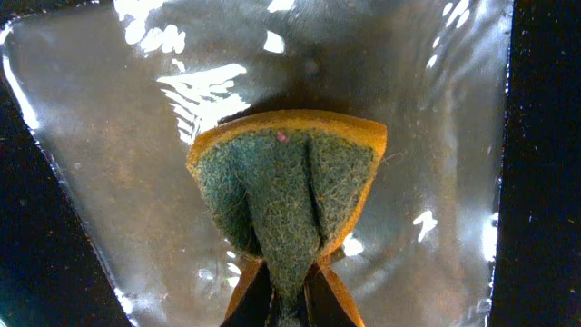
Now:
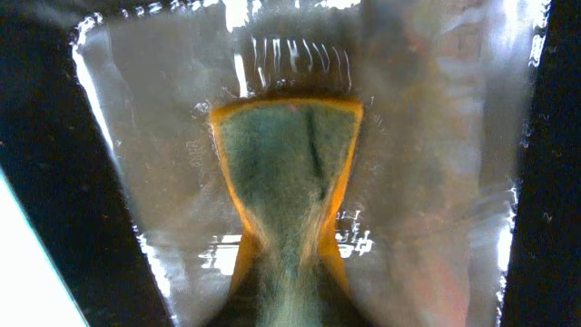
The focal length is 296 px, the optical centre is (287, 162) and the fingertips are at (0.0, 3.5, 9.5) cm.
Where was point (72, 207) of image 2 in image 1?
[13, 224]
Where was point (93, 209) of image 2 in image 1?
[39, 227]
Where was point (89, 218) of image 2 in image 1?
[35, 236]
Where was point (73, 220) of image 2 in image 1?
[16, 237]
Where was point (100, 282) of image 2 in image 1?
[43, 297]
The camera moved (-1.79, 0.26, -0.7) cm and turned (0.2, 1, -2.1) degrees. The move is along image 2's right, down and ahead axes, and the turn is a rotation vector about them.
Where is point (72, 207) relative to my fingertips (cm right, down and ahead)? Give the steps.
In image 1: (13, 224)
Lens distortion: small
Without the rotation = (13, 224) rotated by (-0.2, -1, 2.1) degrees = (1, 216)
Parallax in x = 1 − 72 = -71 px
Pixels from centre = 1 − 287 = -286 px
Depth = (focal length × move right − pixels from centre × move ahead) ÷ parallax = (296 × (-1.79) − (-286) × (-0.7)) ÷ (-71) = (-529.84 − 200.2) ÷ (-71) = -730.04 ÷ (-71) = 10.3 cm
Right of the camera = (x − centre x) × depth ÷ focal length = (72 − 287) × 10.3 ÷ 296 = -7.5 cm
Down from the camera = (y − centre y) × depth ÷ focal length = (207 − 162) × 10.3 ÷ 296 = 1.6 cm
Offset = (right, down, depth) − fingertips = (-7.5, 1.6, 10.3) − (0.0, 3.5, 9.5) = (-7.5, -1.9, 0.8) cm
Between the fingers? no
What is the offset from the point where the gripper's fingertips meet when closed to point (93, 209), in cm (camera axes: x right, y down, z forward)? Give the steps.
In image 1: (39, 227)
Lens distortion: small
Without the rotation = (39, 227) rotated by (-0.2, -1, 2.1) degrees = (28, 220)
Parallax in x = 28 − 93 = -65 px
Pixels from centre = 28 − 287 = -259 px
Depth = (focal length × move right − pixels from centre × move ahead) ÷ parallax = (296 × (-1.79) − (-259) × (-0.7)) ÷ (-65) = (-529.84 − 181.3) ÷ (-65) = -711.14 ÷ (-65) = 10.9 cm
Right of the camera ≈ -7.3 cm
Down from the camera ≈ 1.8 cm
Offset = (right, down, depth) − fingertips = (-7.3, 1.8, 10.9) − (0.0, 3.5, 9.5) = (-7.3, -1.7, 1.4) cm
Between the fingers? no
